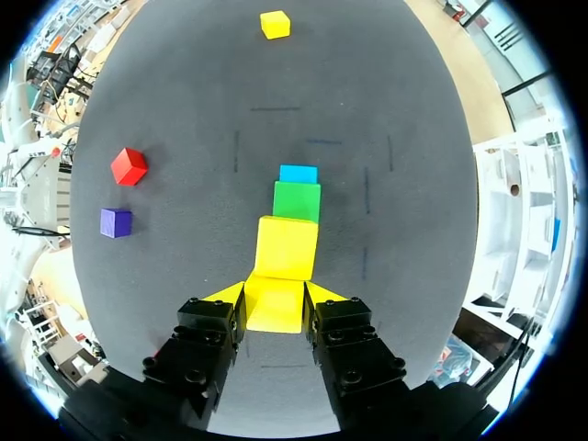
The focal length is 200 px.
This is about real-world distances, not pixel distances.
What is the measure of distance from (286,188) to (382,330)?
0.213 metres

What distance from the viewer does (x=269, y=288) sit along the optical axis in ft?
0.296

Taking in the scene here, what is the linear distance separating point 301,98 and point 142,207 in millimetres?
214

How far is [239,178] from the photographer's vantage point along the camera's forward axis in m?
0.182

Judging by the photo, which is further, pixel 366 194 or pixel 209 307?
pixel 366 194

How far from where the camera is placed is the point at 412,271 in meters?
0.184

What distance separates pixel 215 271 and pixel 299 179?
123 millimetres

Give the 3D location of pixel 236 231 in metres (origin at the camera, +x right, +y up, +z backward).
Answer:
(-0.043, -0.016, -0.184)

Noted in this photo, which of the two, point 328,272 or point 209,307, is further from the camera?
point 328,272

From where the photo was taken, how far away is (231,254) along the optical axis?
18.4 centimetres

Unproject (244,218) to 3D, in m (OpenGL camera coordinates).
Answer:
(-0.035, -0.004, -0.183)

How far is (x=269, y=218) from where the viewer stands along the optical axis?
3.90 inches

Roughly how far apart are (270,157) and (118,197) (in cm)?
20.0

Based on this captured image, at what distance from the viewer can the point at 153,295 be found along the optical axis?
188mm

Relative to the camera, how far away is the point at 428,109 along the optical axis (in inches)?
6.88

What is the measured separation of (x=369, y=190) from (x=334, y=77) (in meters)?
0.135

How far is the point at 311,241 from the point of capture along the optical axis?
9.5 cm

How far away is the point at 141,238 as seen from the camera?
0.607 ft

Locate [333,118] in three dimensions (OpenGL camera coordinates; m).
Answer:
(0.054, 0.099, -0.178)

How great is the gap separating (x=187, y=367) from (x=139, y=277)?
21.1cm
